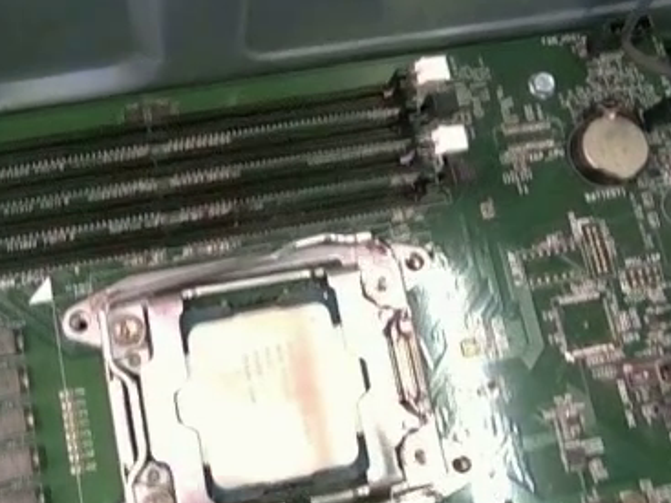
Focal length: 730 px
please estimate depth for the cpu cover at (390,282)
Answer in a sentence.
From the lens, the cpu cover at (390,282) is about 20.3 cm away.

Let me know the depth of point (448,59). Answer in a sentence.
Point (448,59) sits 22.6 cm from the camera.

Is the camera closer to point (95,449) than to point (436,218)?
yes

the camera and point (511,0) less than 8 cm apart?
no

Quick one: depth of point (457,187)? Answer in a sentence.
Seen from the camera, point (457,187) lies at a depth of 21.8 cm.

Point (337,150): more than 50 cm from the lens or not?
no

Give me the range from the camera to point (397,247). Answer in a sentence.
Relative to the camera, point (397,247) sits at a depth of 20.9 cm.

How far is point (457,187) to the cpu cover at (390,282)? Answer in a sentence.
A string stretched from point (457,187) to the cpu cover at (390,282) would measure 3.7 cm.

